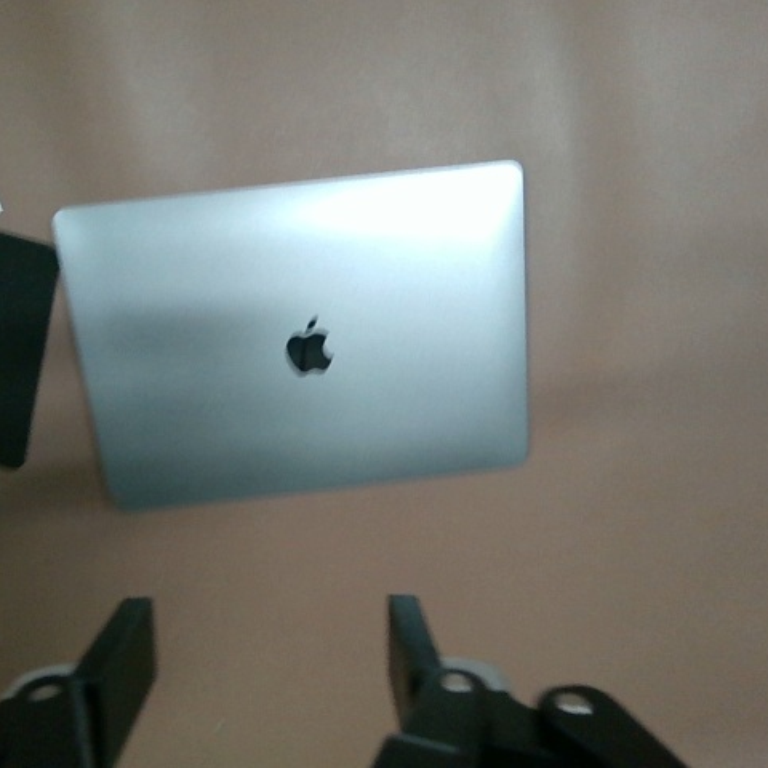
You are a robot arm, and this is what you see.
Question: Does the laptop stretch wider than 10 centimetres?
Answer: yes

